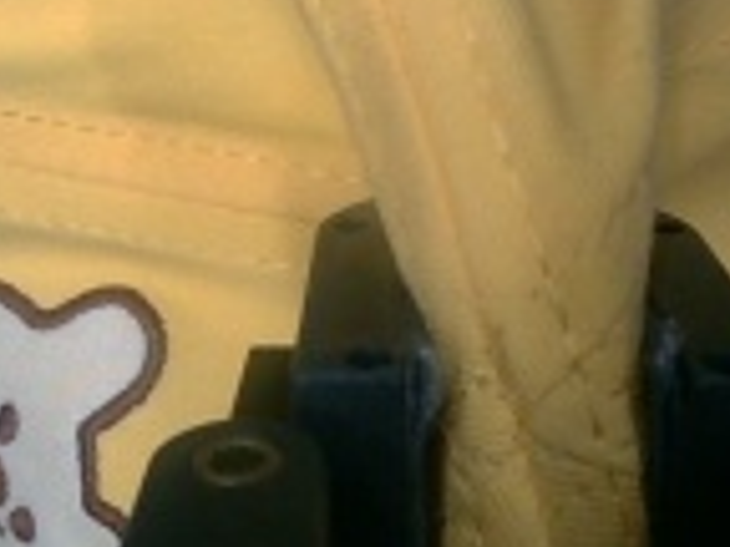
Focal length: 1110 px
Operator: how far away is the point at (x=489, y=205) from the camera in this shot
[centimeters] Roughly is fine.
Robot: 8
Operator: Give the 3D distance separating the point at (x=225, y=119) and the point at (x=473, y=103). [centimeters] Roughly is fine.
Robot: 5
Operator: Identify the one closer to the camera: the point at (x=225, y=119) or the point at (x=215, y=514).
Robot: point at (x=215, y=514)
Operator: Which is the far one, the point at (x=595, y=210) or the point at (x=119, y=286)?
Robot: point at (x=119, y=286)
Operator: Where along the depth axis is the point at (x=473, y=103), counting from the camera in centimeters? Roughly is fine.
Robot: 8
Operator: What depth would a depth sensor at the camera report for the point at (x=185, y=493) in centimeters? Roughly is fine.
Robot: 7
